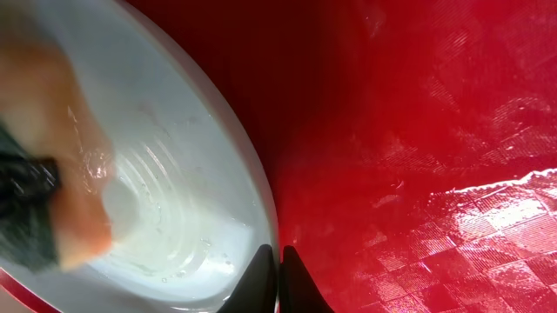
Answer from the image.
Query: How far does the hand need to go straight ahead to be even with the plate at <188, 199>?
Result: ~22 mm
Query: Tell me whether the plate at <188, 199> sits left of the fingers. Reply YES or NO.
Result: YES
